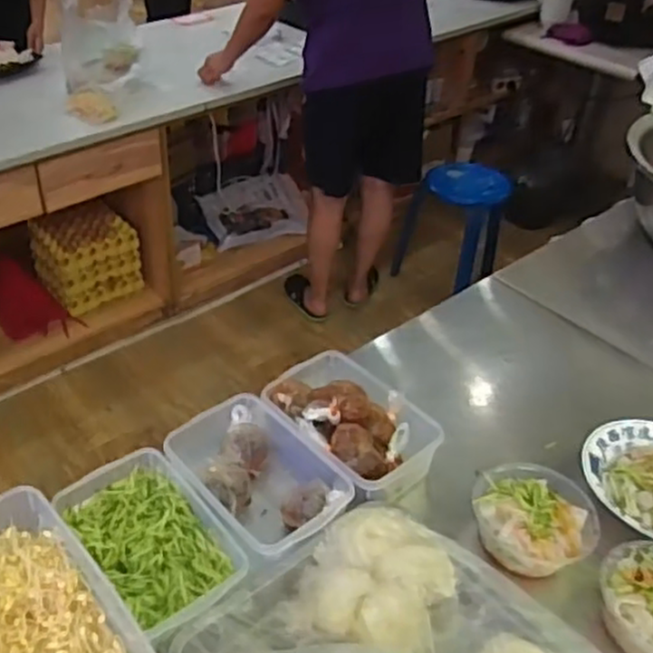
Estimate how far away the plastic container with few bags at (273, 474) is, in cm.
93.6
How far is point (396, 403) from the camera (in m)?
0.942
